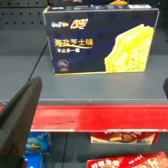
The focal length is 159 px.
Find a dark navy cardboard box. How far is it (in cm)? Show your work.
Pixel: (100, 41)
Edge pixels: (47, 39), (153, 35)
Apparent size = sqrt((153 - 47)^2 + (39 - 35)^2) = 106 px
Real size: about 15.8 cm
Depth = focal length * real size / apparent size = 159 * 15.8 / 106 = 23.7 cm
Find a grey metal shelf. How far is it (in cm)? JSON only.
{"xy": [10, 82], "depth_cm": 26.3}
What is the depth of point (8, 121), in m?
0.080
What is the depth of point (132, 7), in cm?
21.9
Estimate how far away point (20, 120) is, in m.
0.084
